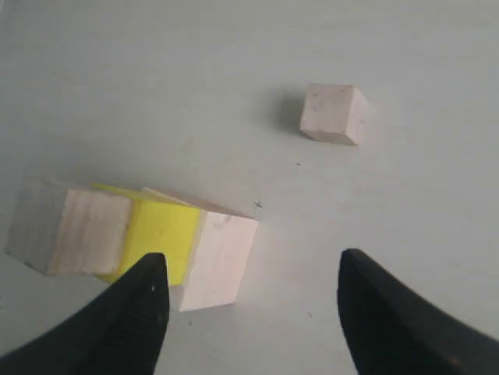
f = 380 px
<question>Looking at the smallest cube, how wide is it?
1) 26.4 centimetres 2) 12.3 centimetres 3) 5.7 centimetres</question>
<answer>3)</answer>
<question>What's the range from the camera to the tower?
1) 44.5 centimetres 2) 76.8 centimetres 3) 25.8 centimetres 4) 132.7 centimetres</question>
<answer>3)</answer>
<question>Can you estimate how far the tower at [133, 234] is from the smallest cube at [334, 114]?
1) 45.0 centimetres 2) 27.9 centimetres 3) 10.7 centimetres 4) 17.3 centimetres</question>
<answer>4)</answer>
